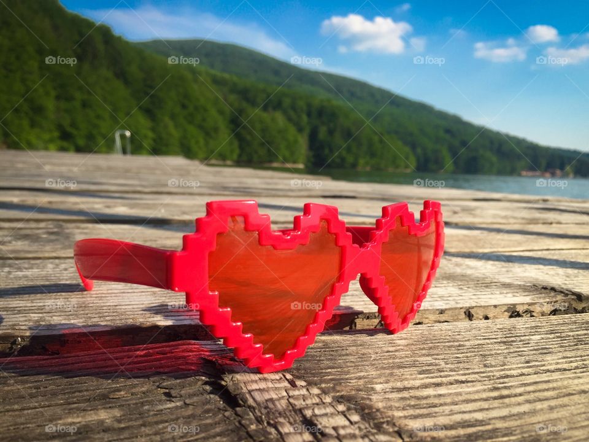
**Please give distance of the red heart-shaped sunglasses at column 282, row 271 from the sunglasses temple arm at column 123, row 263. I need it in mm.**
roughly 67 millimetres

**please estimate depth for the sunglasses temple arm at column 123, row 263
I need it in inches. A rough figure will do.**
roughly 9 inches

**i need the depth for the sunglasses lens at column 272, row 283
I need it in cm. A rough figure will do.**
roughly 26 centimetres

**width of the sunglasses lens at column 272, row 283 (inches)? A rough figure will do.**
roughly 2 inches

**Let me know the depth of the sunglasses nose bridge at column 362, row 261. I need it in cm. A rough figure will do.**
roughly 28 centimetres

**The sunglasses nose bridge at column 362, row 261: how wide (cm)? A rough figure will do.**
roughly 2 centimetres

